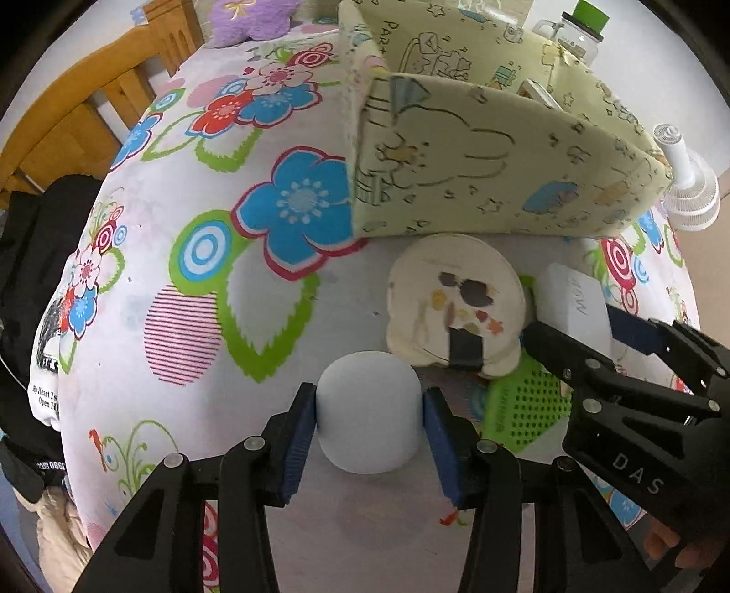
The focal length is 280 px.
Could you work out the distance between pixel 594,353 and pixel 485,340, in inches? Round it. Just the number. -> 2
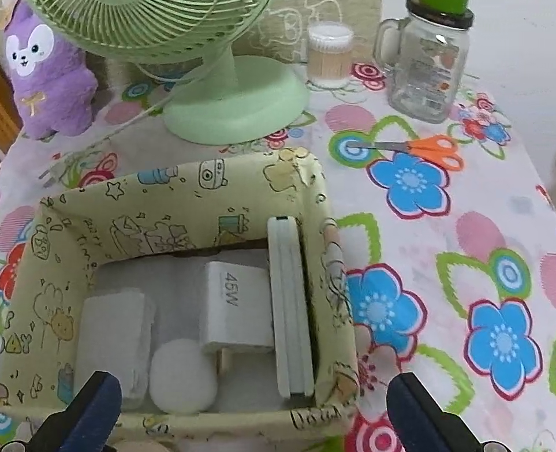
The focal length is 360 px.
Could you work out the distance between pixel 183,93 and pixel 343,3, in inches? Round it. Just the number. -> 9
